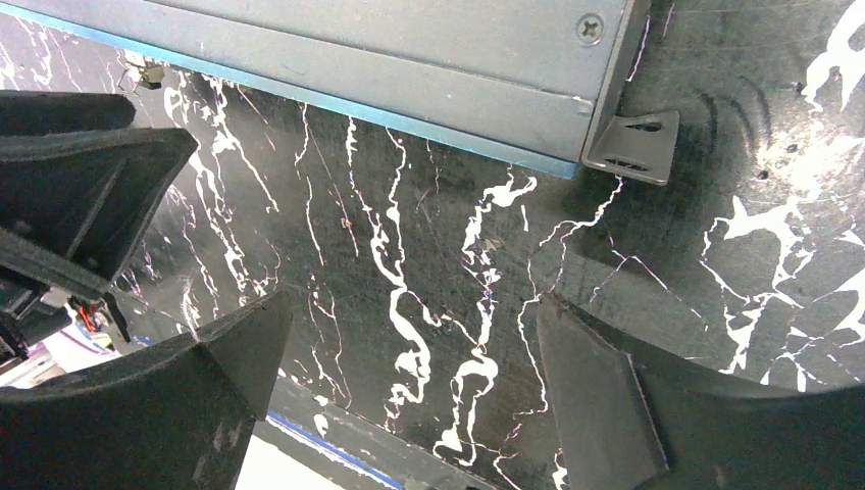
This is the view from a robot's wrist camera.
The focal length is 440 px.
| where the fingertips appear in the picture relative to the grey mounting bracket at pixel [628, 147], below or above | Below. |
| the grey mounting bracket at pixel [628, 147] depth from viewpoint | 11.6 centimeters. |
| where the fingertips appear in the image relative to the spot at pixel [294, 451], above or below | Above. |
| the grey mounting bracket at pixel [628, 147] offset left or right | 5.9 centimeters right. |
